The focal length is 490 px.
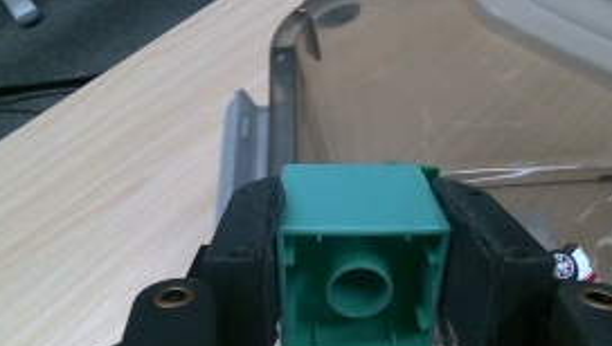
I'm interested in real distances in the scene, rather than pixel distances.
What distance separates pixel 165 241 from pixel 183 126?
92 millimetres

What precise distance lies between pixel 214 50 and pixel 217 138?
91 mm

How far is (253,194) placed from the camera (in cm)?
9.7

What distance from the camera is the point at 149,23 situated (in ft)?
4.763

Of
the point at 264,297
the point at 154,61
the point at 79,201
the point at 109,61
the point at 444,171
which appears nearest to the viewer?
the point at 264,297

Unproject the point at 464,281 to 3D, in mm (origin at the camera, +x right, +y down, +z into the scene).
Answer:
(28, 19, 84)

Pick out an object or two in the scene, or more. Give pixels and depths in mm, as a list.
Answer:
- green toy block (356, 263): 91 mm

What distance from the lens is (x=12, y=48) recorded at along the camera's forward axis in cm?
146.0

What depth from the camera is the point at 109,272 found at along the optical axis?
0.299 meters

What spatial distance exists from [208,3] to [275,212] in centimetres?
150.1

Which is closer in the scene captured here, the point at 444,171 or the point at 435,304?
the point at 435,304

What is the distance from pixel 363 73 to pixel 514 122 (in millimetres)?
138

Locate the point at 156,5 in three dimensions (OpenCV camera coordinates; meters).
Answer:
(-0.447, -0.501, 1.492)

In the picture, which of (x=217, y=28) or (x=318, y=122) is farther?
(x=217, y=28)

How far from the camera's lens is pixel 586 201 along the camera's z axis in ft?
0.940

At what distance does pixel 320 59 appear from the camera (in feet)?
0.738

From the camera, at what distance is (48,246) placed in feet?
1.035

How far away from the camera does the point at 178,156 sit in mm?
344
